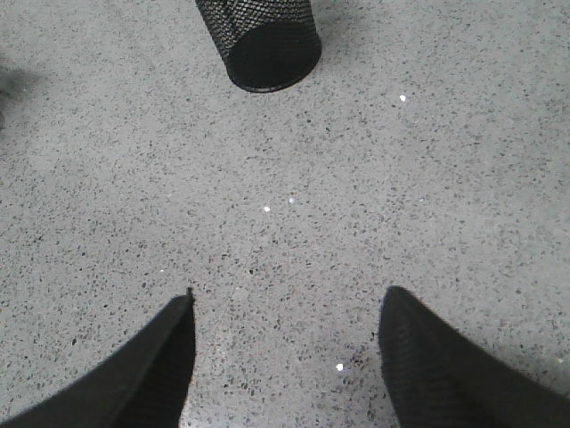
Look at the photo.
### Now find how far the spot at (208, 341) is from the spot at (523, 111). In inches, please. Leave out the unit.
9.8

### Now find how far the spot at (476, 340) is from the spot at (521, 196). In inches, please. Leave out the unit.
3.6

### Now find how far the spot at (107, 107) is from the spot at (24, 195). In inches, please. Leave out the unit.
3.9

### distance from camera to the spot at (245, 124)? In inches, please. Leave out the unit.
13.4

